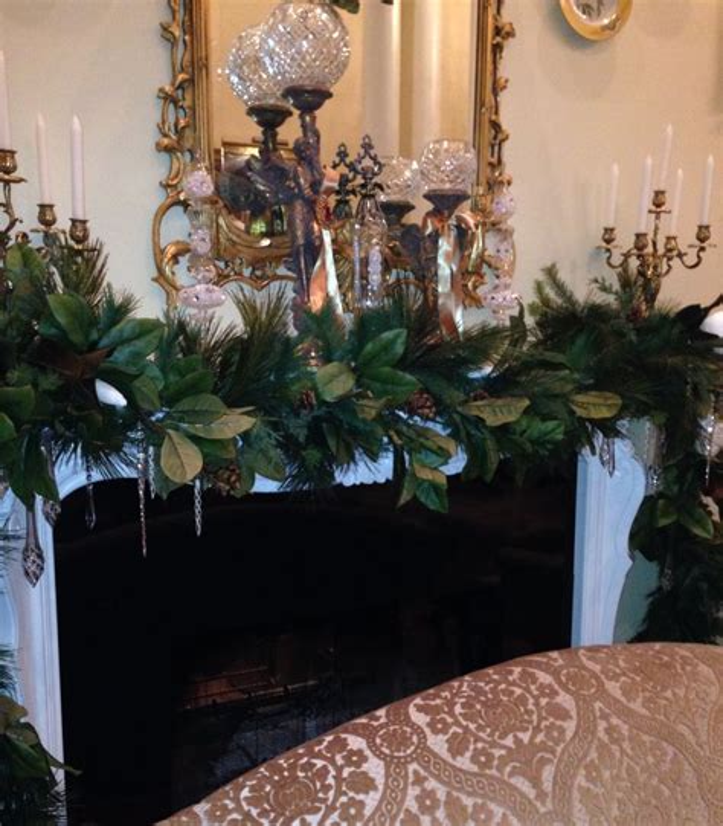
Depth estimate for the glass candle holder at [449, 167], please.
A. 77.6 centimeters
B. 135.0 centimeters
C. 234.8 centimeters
C

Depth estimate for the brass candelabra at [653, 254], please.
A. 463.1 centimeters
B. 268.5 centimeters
B

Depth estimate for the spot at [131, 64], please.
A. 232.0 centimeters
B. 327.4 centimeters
A

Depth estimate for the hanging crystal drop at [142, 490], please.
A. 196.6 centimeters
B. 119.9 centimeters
A

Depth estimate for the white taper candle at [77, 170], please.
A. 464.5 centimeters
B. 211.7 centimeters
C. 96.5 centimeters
B

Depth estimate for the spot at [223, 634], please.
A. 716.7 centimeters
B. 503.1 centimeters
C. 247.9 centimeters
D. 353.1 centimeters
C

